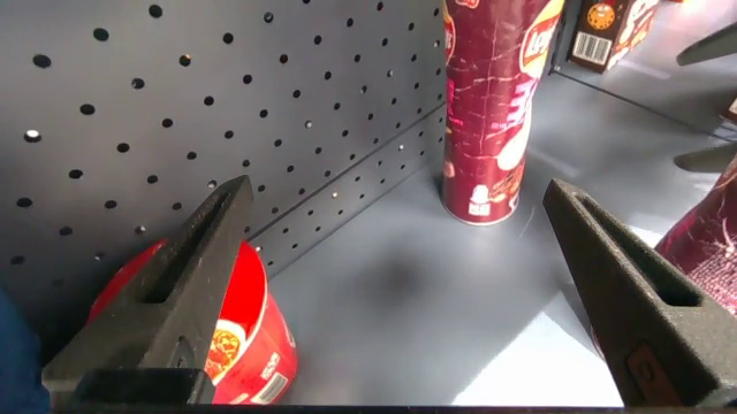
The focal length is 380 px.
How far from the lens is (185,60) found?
0.178 metres

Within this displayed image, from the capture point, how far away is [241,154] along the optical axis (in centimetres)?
22.2

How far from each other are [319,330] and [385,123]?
0.159 metres

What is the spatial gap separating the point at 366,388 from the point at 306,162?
0.152m

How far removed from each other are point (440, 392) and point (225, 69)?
0.729ft

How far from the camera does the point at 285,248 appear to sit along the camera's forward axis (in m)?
0.285

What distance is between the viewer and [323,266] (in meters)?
0.294

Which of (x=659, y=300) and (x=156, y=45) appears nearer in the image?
(x=659, y=300)

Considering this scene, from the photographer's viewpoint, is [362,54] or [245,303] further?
[362,54]

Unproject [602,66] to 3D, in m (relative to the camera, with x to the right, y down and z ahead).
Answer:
(0.259, -0.161, 0.411)

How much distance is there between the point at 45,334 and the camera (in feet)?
0.647

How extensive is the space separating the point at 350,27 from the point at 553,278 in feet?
0.725

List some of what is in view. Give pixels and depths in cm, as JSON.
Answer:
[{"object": "back can", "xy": [489, 104], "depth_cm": 21.5}]

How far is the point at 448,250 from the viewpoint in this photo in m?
0.294

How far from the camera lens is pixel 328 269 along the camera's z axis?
291 millimetres

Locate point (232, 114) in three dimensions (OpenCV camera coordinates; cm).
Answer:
(-7.3, -5.4, 20.5)

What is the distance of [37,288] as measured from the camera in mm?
184

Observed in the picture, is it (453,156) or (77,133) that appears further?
(453,156)
